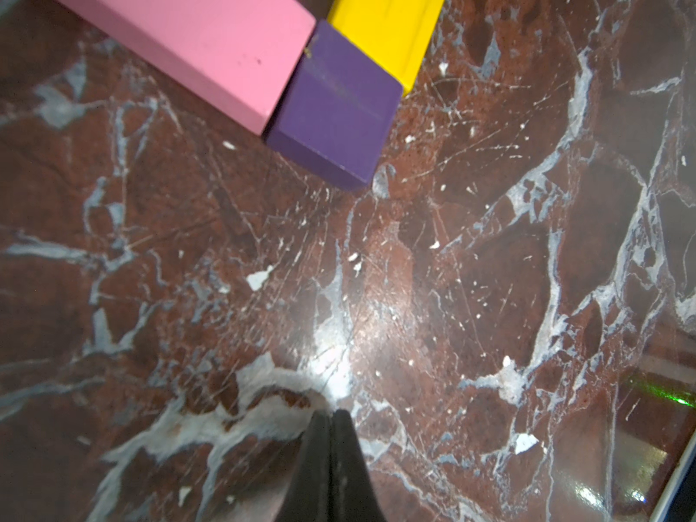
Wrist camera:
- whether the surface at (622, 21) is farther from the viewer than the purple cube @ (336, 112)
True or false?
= true
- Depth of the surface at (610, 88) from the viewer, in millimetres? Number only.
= 160
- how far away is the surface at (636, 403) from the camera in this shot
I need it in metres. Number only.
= 0.194
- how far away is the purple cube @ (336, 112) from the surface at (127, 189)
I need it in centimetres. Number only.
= 5.7
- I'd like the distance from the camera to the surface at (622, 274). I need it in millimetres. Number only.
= 177
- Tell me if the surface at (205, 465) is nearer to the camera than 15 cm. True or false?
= true
